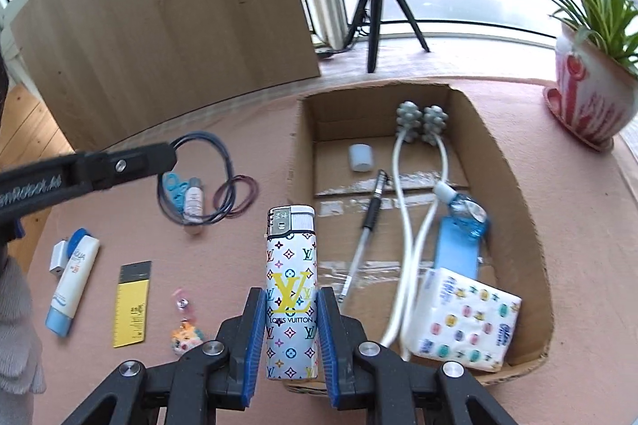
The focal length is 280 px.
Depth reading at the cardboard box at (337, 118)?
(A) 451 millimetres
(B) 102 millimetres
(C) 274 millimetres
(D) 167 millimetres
C
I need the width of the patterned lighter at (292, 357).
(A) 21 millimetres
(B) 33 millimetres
A
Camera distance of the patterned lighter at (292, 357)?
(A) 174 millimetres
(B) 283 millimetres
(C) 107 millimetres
C
